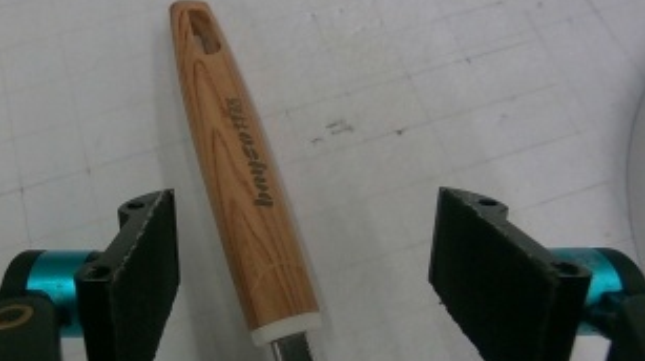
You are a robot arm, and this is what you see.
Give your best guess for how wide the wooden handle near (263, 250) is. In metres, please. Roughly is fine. Looks like 0.02 metres.
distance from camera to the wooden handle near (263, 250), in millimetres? The depth is 125 millimetres.
